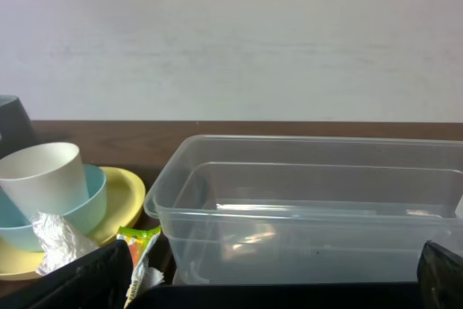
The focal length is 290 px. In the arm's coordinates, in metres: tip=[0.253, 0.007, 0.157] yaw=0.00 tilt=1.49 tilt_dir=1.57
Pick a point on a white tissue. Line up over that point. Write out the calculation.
White tissue: at (65, 243)
Where the gripper would land: below the image
Error right in the image ~ -0.182 m
Error up in the image ~ 0.115 m
Image right, in the arm's axes = (cos(yaw), sin(yaw)) = (cos(0.00), sin(0.00)) = (1.000, 0.000)
Image up, in the arm's axes = (-sin(yaw), cos(yaw)) = (0.000, 1.000)
Move = error right * image right + error up * image up = -0.182 * (1.000, 0.000) + 0.115 * (0.000, 1.000) = (-0.182, 0.115) m
New position = tip + move = (0.253, 0.007) + (-0.182, 0.115) = (0.071, 0.122) m
Distance to move = sqrt((-0.182)**2 + 0.115**2) = 0.215 m
Lined up to begin with (within 0.02 m)? 0.215 >= 0.02, so no
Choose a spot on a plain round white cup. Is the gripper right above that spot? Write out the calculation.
Plain round white cup: at (33, 188)
Where the gripper would land: below the image
Error right in the image ~ -0.235 m
Error up in the image ~ 0.164 m
Image right, in the arm's axes = (cos(yaw), sin(yaw)) = (cos(0.00), sin(0.00)) = (1.000, 0.000)
Image up, in the arm's axes = (-sin(yaw), cos(yaw)) = (0.000, 1.000)
Move = error right * image right + error up * image up = -0.235 * (1.000, 0.000) + 0.164 * (0.000, 1.000) = (-0.235, 0.164) m
New position = tip + move = (0.253, 0.007) + (-0.235, 0.164) = (0.018, 0.171) m
Distance to move = sqrt((-0.235)**2 + 0.164**2) = 0.287 m
Lined up (within 0.02 m)? 0.287 >= 0.02, so no
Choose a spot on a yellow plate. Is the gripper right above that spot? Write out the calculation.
Yellow plate: at (13, 263)
Where the gripper would land: below the image
Error right in the image ~ -0.267 m
Error up in the image ~ 0.137 m
Image right, in the arm's axes = (cos(yaw), sin(yaw)) = (cos(0.00), sin(0.00)) = (1.000, 0.000)
Image up, in the arm's axes = (-sin(yaw), cos(yaw)) = (0.000, 1.000)
Move = error right * image right + error up * image up = -0.267 * (1.000, 0.000) + 0.137 * (0.000, 1.000) = (-0.267, 0.137) m
New position = tip + move = (0.253, 0.007) + (-0.267, 0.137) = (-0.014, 0.144) m
Distance to move = sqrt((-0.267)**2 + 0.137**2) = 0.300 m
Lined up (within 0.02 m)? 0.300 >= 0.02, so no
